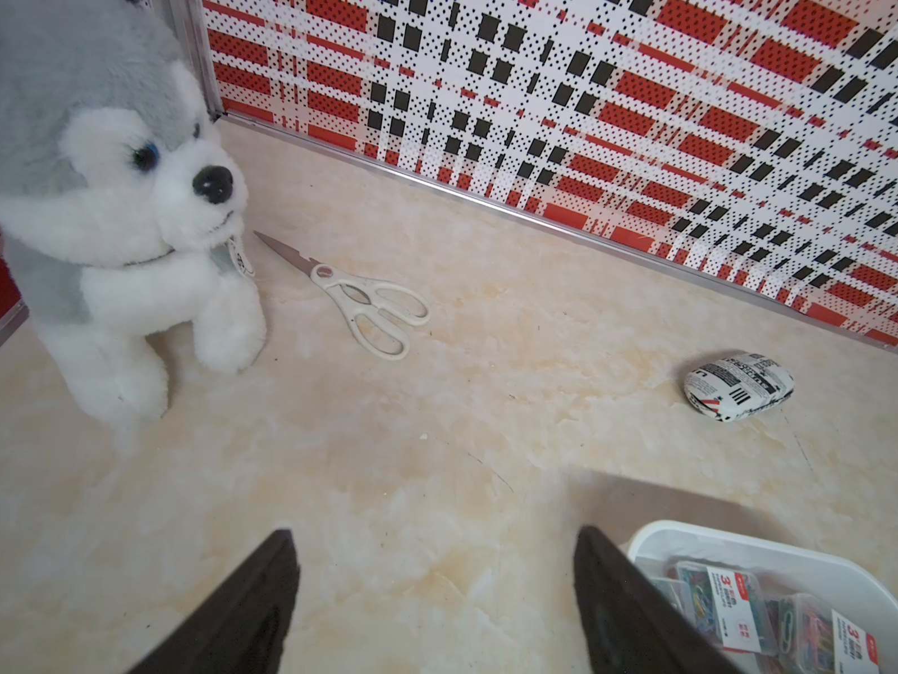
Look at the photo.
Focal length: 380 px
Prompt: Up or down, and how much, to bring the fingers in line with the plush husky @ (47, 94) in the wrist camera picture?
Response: 9.9 cm up

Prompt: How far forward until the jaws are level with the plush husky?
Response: About 10.0 cm

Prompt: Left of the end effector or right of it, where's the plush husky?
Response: Left

